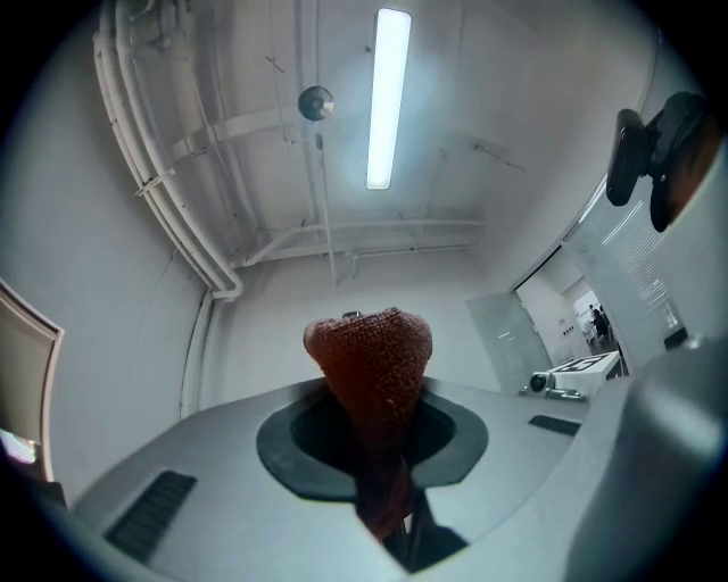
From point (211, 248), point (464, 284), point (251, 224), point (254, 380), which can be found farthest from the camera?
point (464, 284)

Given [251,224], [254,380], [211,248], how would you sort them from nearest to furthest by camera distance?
[211,248] < [254,380] < [251,224]

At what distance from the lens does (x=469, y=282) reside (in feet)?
7.077

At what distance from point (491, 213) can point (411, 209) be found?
1188mm

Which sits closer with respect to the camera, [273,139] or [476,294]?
[273,139]

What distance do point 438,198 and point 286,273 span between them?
7.403ft

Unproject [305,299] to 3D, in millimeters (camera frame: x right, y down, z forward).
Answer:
(-697, 118, 1954)

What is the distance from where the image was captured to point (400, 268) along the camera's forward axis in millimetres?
2258

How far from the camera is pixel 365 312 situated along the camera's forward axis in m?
1.893

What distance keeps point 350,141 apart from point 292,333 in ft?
6.721

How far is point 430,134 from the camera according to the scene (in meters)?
1.368

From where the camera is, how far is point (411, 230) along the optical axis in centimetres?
227.9

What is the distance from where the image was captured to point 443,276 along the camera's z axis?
220.2 cm

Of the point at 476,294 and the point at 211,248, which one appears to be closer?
the point at 211,248

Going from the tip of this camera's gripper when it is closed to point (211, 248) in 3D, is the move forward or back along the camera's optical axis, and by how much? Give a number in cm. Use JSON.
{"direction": "forward", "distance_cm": 104.4}

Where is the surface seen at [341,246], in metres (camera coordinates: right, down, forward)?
(-0.287, -0.545, 2.101)

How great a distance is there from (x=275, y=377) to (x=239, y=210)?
191.7 centimetres

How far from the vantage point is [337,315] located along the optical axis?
1859mm

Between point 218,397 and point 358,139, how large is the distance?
2924 millimetres

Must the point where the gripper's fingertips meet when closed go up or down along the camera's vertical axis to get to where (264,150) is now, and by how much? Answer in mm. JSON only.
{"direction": "up", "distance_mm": 1410}

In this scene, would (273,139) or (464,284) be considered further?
(464,284)

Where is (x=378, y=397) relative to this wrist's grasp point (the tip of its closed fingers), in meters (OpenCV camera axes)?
(-0.003, -0.013, -0.052)

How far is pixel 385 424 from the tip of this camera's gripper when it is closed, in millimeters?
52

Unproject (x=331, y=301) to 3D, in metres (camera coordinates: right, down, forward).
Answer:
(-0.382, 0.142, 1.952)

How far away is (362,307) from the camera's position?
1928mm

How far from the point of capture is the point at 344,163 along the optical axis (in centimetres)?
154.4

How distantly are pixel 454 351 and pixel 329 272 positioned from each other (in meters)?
1.752
